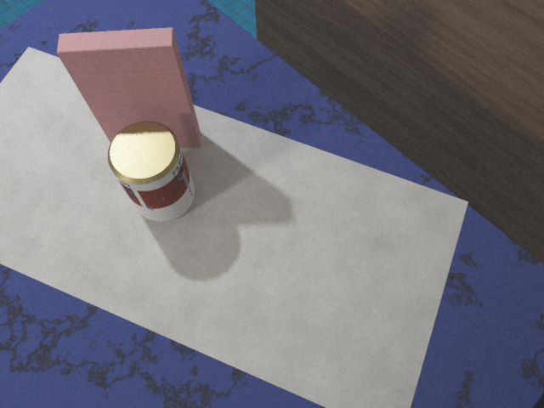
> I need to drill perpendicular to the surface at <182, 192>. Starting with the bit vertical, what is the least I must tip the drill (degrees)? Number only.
90
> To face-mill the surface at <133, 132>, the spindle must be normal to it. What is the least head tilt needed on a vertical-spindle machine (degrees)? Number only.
0
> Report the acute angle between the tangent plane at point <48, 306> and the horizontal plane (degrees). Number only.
0
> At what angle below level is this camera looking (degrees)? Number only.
66
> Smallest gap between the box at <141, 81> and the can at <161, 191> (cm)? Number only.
3
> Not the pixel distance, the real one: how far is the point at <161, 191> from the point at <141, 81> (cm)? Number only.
11
